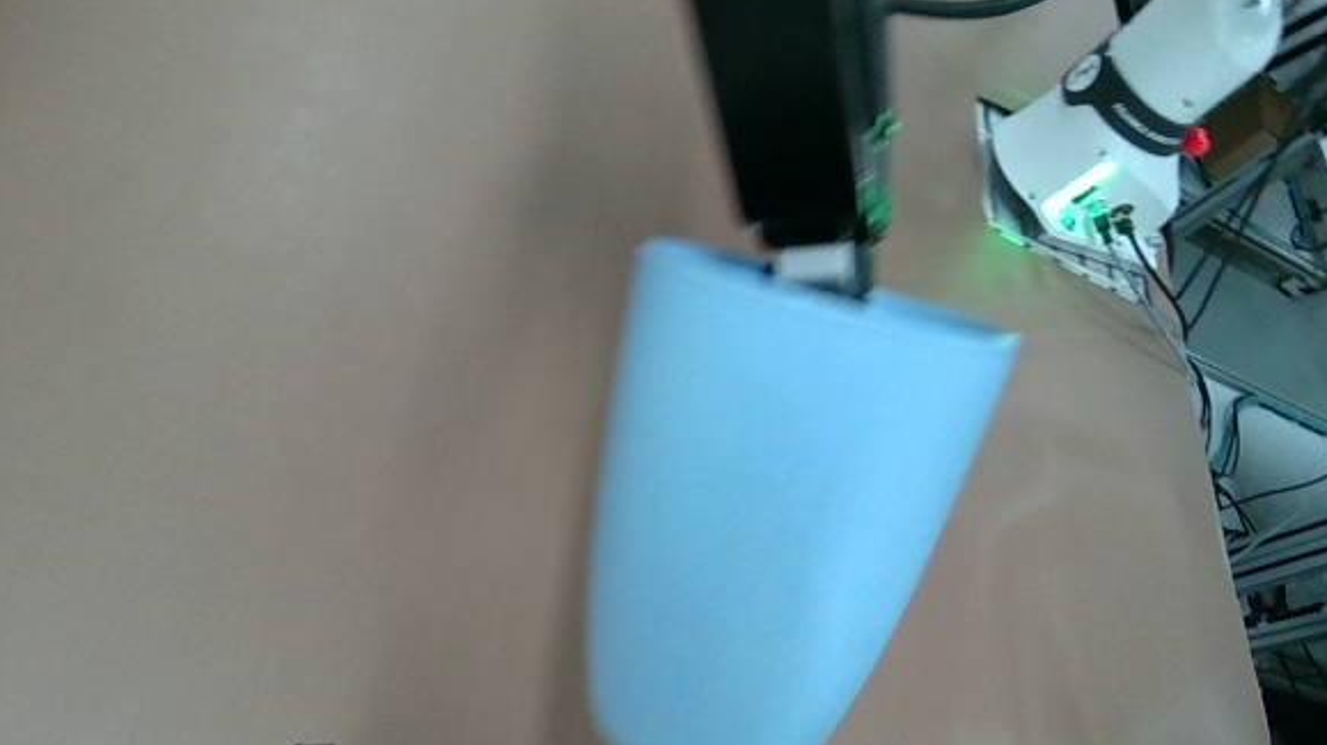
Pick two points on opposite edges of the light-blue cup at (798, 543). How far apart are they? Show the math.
Actual span ≈ 9.7 cm
Endpoints: (598, 493), (921, 574)
Span in pixels = √((921 - 598)² + (574 - 493)²) = 333 px
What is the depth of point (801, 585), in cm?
24.3
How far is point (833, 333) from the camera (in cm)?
22.1
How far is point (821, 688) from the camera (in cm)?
25.5
